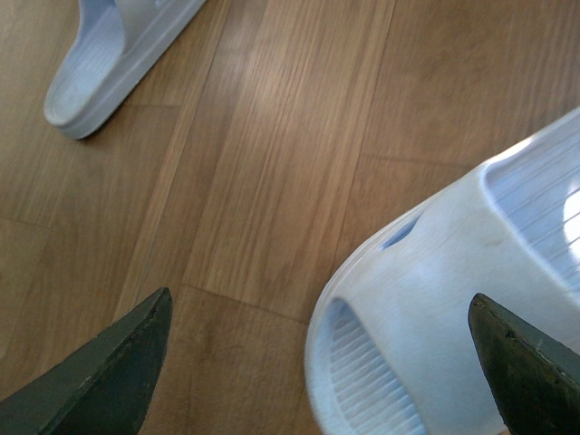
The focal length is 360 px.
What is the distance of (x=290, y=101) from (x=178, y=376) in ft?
0.67

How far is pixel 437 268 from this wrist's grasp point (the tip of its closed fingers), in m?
0.07

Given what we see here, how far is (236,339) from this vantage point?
0.23 metres

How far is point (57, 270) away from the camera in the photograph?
31.0 cm

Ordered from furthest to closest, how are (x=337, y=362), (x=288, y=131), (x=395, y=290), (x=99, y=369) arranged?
(x=288, y=131), (x=337, y=362), (x=395, y=290), (x=99, y=369)

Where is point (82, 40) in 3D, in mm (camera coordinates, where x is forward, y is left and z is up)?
(348, 203, 177)

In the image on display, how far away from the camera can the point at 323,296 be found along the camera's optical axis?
20.7 centimetres

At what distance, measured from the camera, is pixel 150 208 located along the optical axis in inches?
11.29

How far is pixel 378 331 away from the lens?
0.505 ft

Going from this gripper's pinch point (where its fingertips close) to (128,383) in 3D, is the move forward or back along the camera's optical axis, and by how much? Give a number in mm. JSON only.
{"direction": "back", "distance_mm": 23}

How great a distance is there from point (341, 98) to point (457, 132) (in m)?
0.08

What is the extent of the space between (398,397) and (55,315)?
0.28 meters

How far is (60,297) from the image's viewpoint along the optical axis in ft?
0.98

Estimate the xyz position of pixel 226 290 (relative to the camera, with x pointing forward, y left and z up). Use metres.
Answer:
(0.241, 0.043, -0.046)

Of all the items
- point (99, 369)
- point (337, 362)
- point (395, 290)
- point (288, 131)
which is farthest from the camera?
point (288, 131)

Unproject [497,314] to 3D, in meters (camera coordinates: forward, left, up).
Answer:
(0.087, -0.051, -0.023)

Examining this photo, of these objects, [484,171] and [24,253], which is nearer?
[484,171]

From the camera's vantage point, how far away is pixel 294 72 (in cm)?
26.7

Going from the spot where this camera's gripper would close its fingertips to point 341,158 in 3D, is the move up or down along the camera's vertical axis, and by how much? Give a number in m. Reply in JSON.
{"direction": "up", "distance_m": 0.064}

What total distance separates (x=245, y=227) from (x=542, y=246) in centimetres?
17.0

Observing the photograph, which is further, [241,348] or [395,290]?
[241,348]

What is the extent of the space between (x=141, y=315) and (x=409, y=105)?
0.665 feet

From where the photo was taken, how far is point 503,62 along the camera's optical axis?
8.26 inches

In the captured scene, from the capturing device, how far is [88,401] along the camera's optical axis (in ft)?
0.21

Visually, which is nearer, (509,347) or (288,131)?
(509,347)

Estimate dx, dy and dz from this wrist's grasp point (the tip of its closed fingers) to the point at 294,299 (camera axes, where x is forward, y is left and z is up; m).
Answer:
(0.121, 0.005, -0.025)

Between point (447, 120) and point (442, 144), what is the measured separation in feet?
0.05
